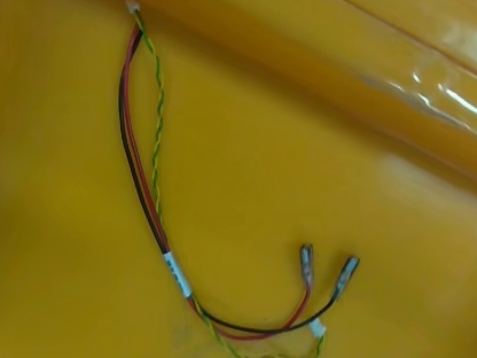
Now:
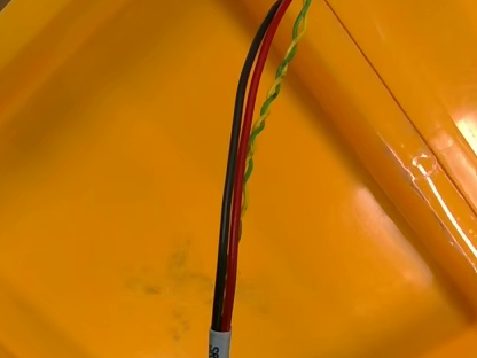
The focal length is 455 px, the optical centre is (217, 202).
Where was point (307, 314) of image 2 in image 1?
[375, 335]
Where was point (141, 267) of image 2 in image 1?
out of view
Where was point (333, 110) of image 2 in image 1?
[282, 65]
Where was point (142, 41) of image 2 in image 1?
[19, 90]
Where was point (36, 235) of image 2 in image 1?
out of view
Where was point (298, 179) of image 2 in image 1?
[285, 173]
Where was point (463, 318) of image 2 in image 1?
out of view
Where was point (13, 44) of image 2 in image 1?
out of view
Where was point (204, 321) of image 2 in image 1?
out of view
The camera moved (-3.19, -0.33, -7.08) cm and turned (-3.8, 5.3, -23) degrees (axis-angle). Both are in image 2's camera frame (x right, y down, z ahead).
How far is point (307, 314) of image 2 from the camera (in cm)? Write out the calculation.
Same point in image 1: (375, 335)
Lens distortion: small
With the camera's turn undone = (375, 335) rotated by (3.8, -5.3, 23) degrees = (272, 342)
Disparity in x = 272 - 307 = -35 px
Pixels from centre = 272 - 217 = 55 px
Depth = (focal length * move right - pixels from centre * move ahead) / disparity = (455 * (-3.19) - 55 * (-7.08)) / (-35) = (-1451.45 - (-389.4)) / (-35) = -1062.05 / (-35) = 30.3 cm
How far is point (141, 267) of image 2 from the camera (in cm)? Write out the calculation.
Same point in image 1: out of view, so can't triangulate
Depth by eye: about 29.3 cm
